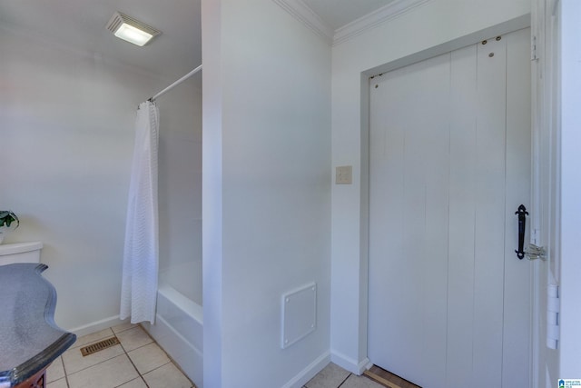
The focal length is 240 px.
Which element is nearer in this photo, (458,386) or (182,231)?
(458,386)

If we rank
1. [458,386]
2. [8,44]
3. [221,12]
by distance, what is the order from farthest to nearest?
[8,44] → [458,386] → [221,12]

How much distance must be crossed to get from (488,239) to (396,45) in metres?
1.22

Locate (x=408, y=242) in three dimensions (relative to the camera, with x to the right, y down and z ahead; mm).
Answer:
(743, 304, 1534)

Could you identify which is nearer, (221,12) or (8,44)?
(221,12)

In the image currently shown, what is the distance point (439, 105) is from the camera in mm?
1423

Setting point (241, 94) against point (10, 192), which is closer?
point (241, 94)

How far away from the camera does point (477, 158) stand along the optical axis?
131cm

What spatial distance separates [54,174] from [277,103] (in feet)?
6.10

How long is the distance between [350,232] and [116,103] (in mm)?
2272

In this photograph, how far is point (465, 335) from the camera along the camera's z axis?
4.42 feet

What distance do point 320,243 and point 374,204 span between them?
46 cm

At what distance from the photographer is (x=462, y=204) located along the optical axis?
1354mm

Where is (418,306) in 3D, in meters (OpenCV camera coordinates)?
(0.79, 0.69, 1.49)

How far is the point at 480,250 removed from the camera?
1.30m

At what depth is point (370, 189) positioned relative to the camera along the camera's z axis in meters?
1.68

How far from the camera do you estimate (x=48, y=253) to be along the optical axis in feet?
6.08

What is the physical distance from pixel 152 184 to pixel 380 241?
5.85ft

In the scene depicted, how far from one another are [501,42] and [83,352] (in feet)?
10.8

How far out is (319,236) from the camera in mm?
1661

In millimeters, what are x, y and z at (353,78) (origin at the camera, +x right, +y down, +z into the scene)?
(428, -782, 1646)

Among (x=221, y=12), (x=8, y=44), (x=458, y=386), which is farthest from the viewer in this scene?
(x=8, y=44)

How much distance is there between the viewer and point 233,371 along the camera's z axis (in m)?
1.17
